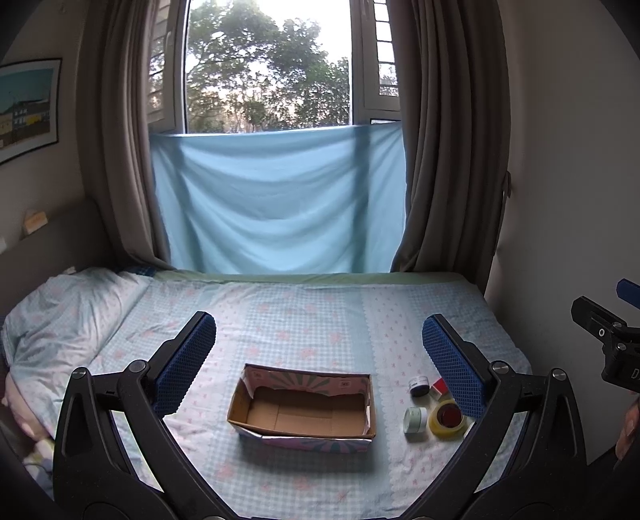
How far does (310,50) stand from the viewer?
2.882ft

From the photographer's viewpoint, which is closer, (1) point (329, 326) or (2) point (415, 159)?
(1) point (329, 326)

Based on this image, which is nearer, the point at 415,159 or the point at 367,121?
the point at 415,159

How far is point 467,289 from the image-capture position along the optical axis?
0.910m

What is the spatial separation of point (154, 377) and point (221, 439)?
587 millimetres

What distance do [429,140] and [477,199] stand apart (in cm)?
36.8

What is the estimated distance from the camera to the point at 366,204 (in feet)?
3.773

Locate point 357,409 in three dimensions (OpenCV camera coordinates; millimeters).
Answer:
(97, 420, 516)

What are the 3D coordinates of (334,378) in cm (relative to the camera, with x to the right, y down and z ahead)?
(3.5, 32.2, 52.6)

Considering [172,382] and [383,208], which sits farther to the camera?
[383,208]

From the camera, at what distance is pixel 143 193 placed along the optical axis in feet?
3.179

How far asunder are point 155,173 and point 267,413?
1242 millimetres

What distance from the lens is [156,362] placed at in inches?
2.87

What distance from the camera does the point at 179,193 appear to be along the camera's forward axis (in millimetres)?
1146

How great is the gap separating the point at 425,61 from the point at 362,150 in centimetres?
50.3

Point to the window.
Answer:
(267, 68)

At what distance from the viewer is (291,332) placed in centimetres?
77.3

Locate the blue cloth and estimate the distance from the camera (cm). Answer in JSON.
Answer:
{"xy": [280, 204], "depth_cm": 116.1}

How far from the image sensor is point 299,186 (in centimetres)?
112.3

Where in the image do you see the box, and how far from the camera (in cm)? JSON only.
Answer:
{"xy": [304, 404], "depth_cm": 53.7}
